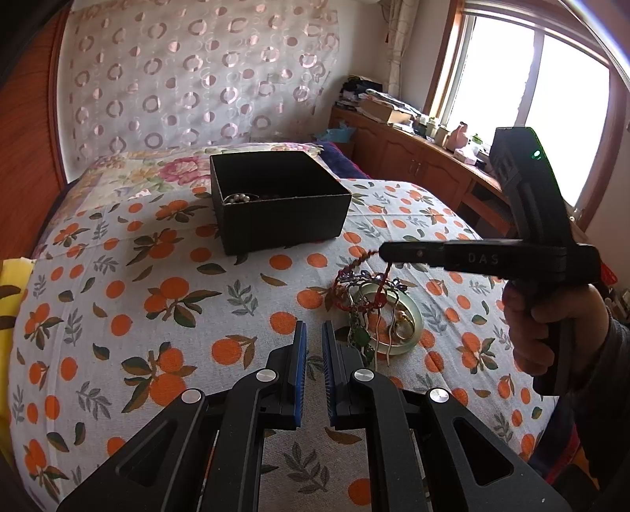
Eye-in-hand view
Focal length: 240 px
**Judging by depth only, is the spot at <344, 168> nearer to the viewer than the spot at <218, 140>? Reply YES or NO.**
YES

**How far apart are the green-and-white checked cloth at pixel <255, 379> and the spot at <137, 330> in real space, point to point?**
I can't tell, because I don't see any green-and-white checked cloth.

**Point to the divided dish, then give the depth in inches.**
I'd need a view that shows the divided dish, and this one doesn't.

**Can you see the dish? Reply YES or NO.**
YES

